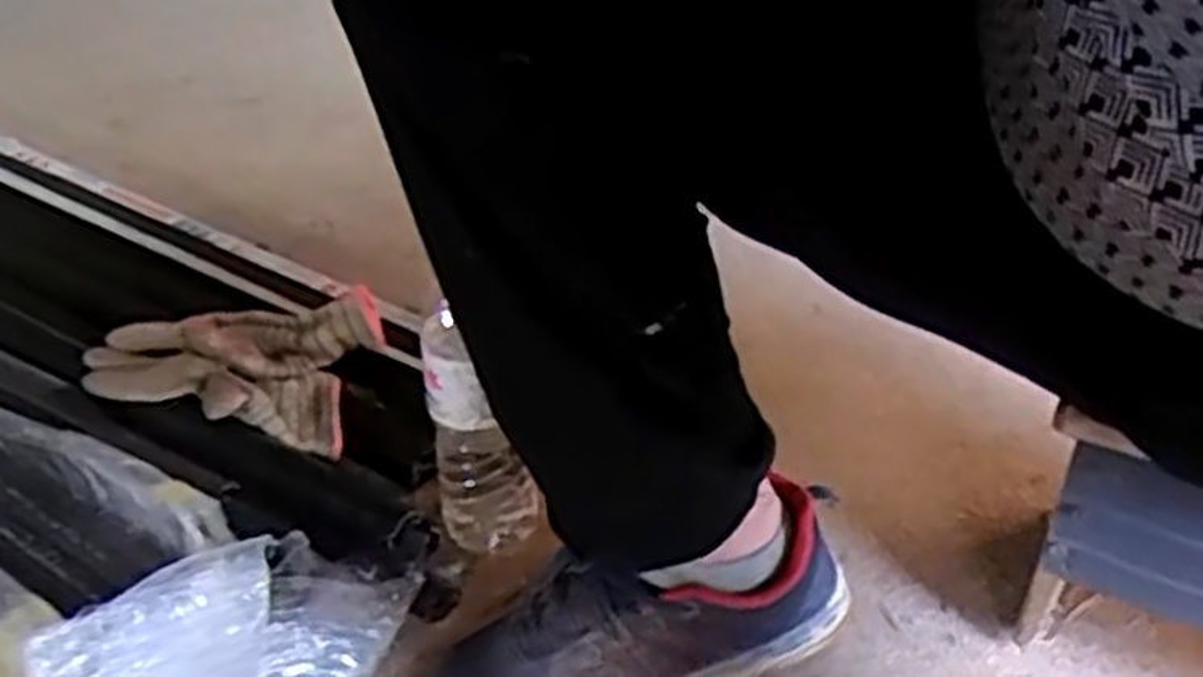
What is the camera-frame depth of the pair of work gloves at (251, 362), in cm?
83.8
